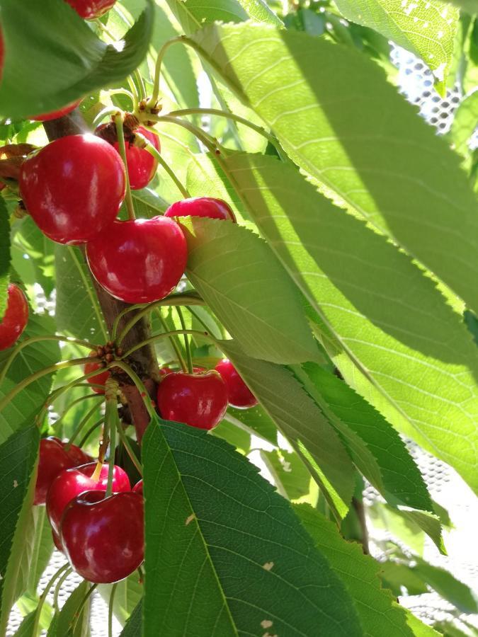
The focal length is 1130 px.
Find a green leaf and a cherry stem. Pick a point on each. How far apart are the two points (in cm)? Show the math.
Green leaf: pixel (299, 425), depth ≈ 31.3 cm
Cherry stem: pixel (112, 427), depth ≈ 31.4 cm
Gap in the image plane ≈ 5.2 cm
Depth gap = 31.4 − 31.3 = 0.1 cm
Distance = √(gap in the image plane² + depth gap²) = √(5.2² + 0.1²) = 5.2 cm
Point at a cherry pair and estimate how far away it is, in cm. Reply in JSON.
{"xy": [202, 395], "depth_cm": 33.0}
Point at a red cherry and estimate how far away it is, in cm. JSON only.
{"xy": [73, 187], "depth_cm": 27.2}
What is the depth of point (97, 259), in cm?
28.8
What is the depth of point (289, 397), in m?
0.31
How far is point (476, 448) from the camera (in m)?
0.28
